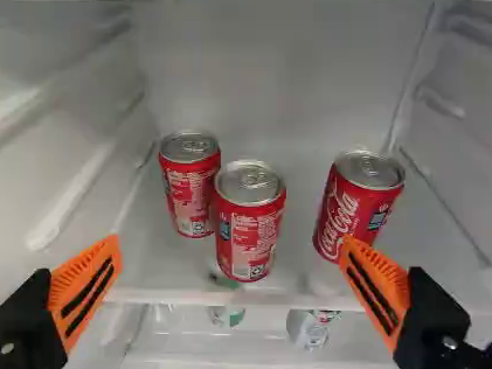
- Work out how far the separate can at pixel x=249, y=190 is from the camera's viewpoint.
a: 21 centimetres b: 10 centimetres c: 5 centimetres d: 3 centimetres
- a: 21 centimetres
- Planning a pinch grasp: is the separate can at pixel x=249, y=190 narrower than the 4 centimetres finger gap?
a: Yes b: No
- b: No
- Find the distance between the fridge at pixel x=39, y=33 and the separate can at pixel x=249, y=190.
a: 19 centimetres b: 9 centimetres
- a: 19 centimetres
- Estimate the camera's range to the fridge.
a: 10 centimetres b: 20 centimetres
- b: 20 centimetres
